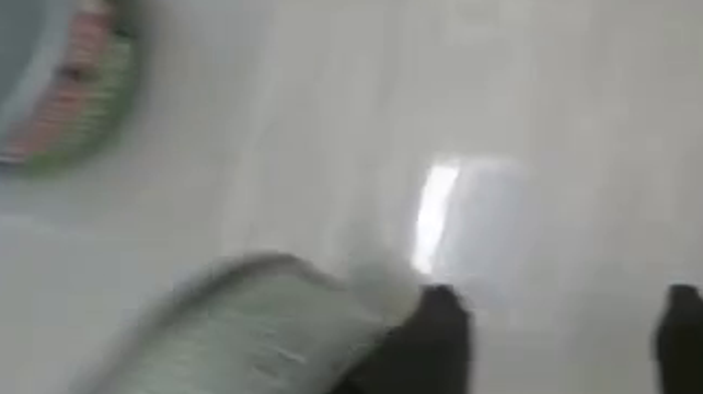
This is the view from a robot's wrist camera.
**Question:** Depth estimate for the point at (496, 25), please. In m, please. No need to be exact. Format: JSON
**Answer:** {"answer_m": 0.20}

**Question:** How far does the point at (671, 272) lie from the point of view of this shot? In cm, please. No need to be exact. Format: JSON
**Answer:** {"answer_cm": 18}

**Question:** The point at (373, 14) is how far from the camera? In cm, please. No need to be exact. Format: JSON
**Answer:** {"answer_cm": 21}

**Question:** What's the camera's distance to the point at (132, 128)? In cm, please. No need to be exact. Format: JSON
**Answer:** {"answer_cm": 23}

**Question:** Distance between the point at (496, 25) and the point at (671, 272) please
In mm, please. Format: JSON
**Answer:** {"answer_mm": 84}

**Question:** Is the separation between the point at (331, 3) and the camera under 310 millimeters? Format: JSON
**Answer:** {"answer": true}

